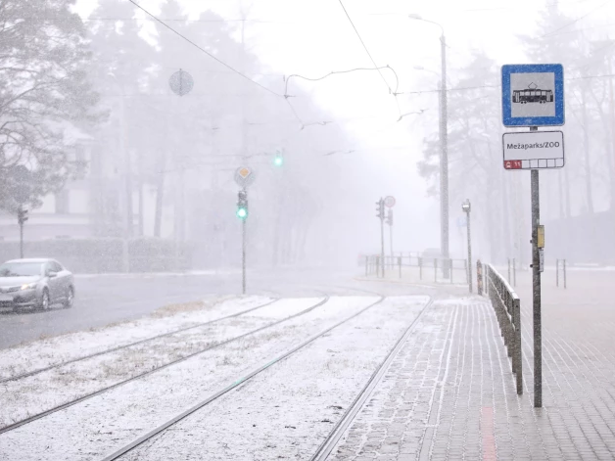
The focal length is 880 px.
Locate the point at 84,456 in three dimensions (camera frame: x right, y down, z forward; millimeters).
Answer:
(-1719, 1746, 6799)

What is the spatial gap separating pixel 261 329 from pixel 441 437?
9881 millimetres

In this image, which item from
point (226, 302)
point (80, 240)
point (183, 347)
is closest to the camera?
point (183, 347)

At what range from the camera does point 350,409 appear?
8.59 meters

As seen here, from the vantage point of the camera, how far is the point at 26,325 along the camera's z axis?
1957cm

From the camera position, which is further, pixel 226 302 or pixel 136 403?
pixel 226 302

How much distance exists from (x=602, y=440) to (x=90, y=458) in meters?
3.99

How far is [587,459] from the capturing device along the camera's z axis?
6382mm

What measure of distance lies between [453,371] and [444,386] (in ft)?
3.85

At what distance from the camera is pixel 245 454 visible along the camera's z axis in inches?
266

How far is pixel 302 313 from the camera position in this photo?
20.6m

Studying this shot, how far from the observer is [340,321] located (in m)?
18.2

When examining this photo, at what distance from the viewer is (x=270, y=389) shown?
9866 mm

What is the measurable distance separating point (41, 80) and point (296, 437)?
2742 centimetres

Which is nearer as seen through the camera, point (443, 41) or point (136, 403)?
point (136, 403)

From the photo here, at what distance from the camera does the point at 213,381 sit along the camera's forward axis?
10535mm

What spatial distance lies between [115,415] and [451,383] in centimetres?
383

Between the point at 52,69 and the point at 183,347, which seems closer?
the point at 183,347

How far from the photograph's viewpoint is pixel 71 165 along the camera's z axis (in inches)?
1430

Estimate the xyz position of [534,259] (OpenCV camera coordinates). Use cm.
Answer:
(221, 29, 860)

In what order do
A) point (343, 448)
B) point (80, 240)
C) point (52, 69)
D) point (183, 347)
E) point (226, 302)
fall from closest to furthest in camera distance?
point (343, 448)
point (183, 347)
point (226, 302)
point (52, 69)
point (80, 240)

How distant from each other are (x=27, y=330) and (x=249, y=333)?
205 inches

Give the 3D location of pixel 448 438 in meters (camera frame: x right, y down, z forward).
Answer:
(1.14, 1.69, 7.14)
